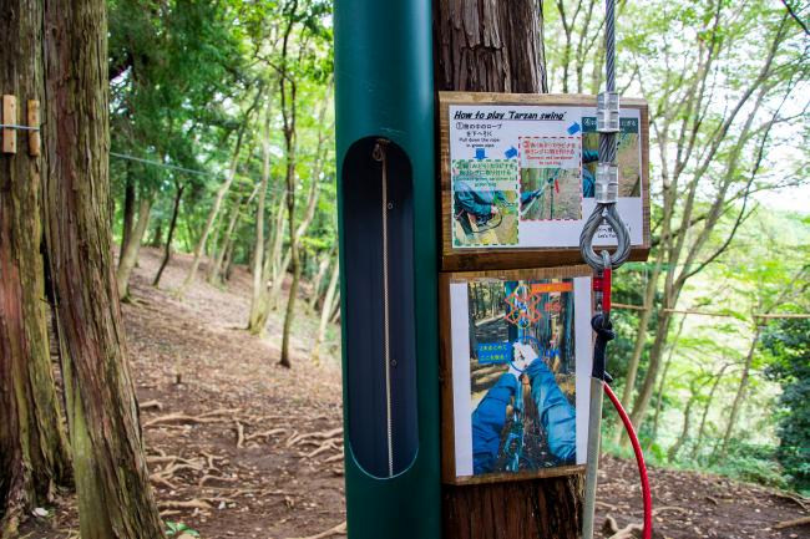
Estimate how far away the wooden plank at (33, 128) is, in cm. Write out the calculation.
Opposite edges: (33, 99), (34, 157)
Real size ≈ 37.4 cm
Size in the image = √((34 − 33)² + (157 − 99)²) = 58 px
Focal length ≈ 580 px
Distance = focal length × real size ÷ size in the image = 580 × 37.4 ÷ 58 = 374.0 cm
